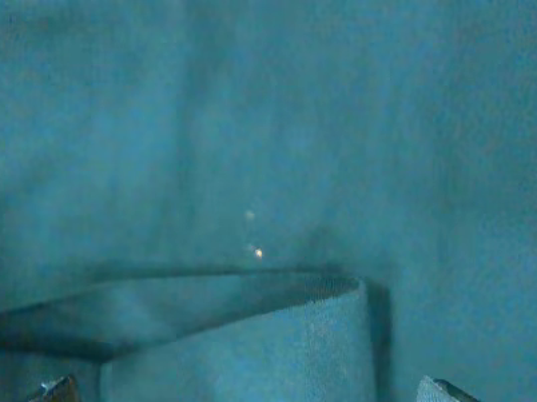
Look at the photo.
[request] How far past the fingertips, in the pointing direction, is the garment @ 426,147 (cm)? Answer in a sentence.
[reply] Depth-wise, along the approach, the garment @ 426,147 lies in front of the fingers by 11.9 centimetres.
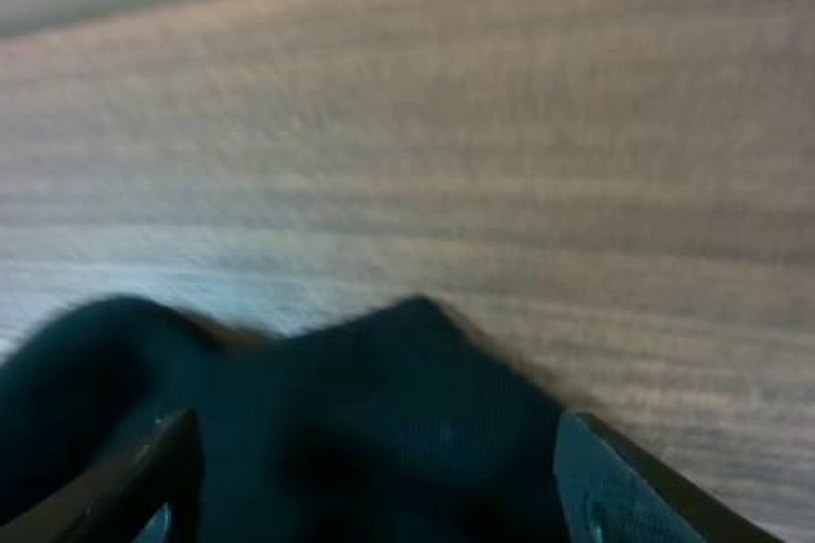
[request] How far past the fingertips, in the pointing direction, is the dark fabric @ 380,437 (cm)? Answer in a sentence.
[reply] Depth-wise, along the approach, the dark fabric @ 380,437 lies in front of the fingers by 2.2 centimetres.
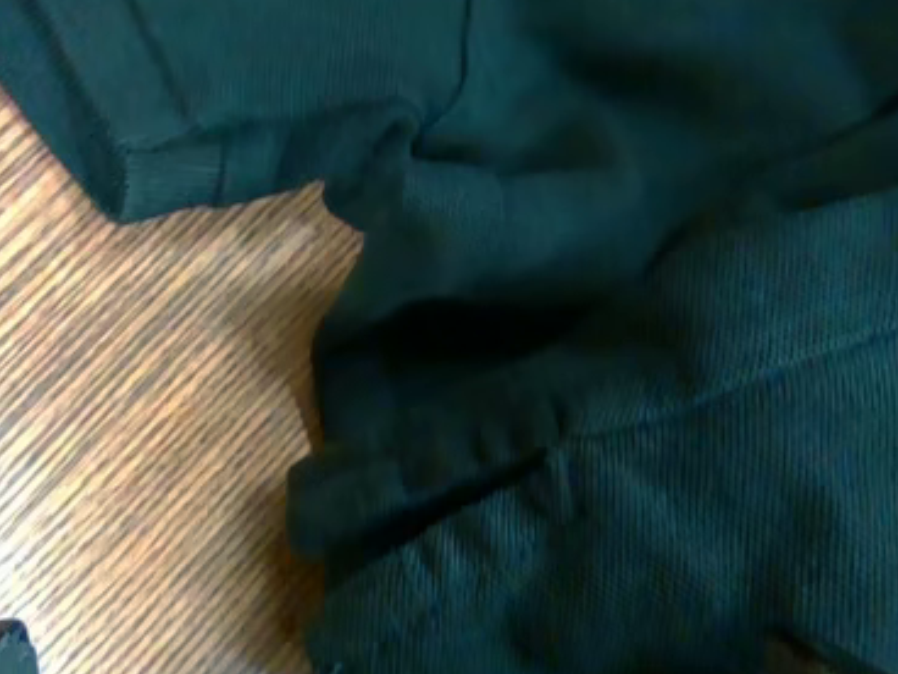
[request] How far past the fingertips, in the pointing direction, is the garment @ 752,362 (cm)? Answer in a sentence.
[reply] Depth-wise, along the approach, the garment @ 752,362 lies in front of the fingers by 2.0 centimetres.
